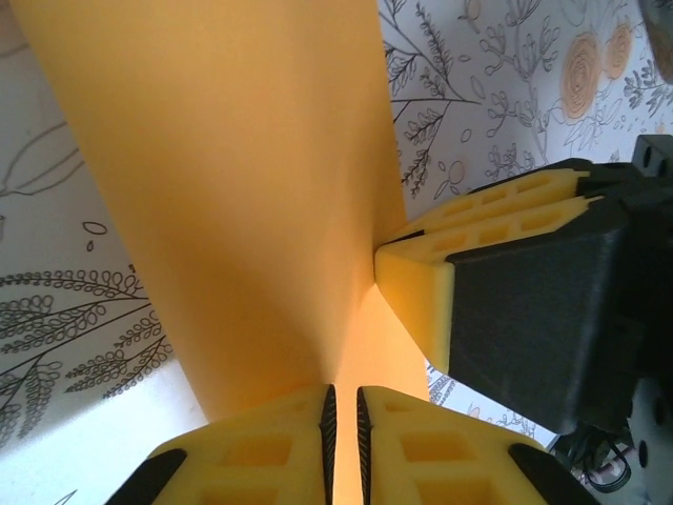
- the surface at (76, 71) depth (from camera): 2.9 inches
- range to the surface at (262, 80): 3.7 inches
- the surface at (348, 52) distance from the surface at (76, 71): 2.6 inches
- the surface at (294, 284) camera distance: 4.5 inches
- distance the surface at (262, 80) to the surface at (274, 152): 0.6 inches
- the surface at (348, 52) compared to the surface at (44, 42), nearer: The surface at (44, 42)
